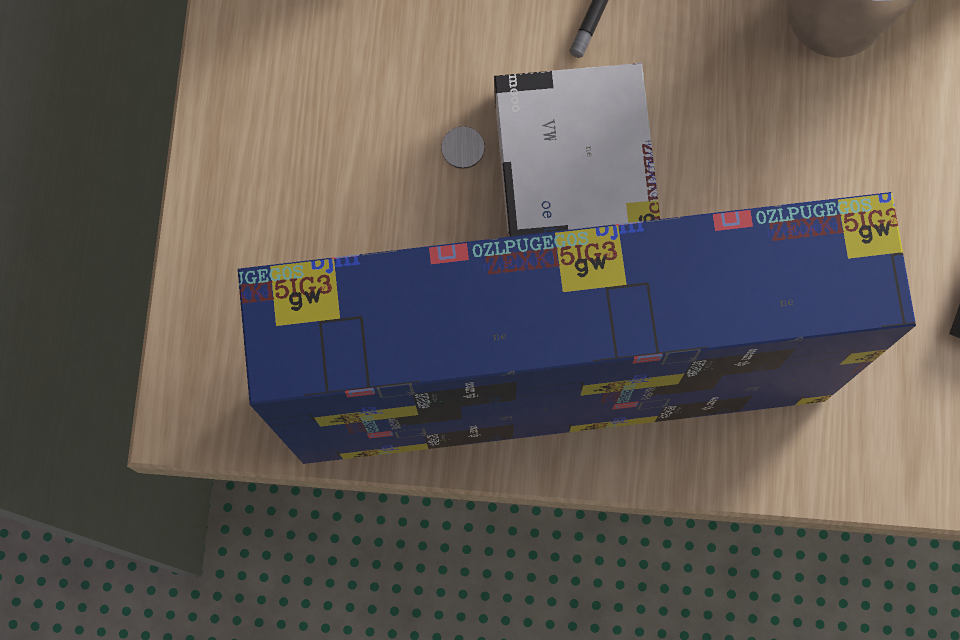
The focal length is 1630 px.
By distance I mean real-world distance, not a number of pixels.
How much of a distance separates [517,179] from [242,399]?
17.5 cm

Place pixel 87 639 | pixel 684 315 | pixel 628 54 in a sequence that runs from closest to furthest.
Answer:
pixel 684 315 → pixel 628 54 → pixel 87 639

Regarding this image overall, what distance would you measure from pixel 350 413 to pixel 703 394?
167 mm

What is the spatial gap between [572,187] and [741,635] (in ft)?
3.238

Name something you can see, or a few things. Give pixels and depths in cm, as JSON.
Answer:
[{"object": "box", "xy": [575, 149], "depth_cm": 80.9}]

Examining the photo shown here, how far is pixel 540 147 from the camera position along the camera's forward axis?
0.809m

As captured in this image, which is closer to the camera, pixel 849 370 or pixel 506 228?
pixel 849 370

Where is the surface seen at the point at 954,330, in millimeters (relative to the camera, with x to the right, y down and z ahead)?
(234, 5, 804)

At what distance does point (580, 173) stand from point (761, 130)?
10.3 cm

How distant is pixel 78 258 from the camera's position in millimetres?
1142

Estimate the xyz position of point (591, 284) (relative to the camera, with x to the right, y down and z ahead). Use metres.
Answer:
(0.044, -0.014, 0.636)

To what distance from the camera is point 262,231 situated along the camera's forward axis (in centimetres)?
82.9

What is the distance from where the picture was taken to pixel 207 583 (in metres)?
1.699

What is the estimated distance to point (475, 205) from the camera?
2.727ft

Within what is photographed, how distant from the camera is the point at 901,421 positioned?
2.642ft

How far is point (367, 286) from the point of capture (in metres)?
0.636

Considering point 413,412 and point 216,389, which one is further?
point 216,389

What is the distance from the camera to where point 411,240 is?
2.715 feet
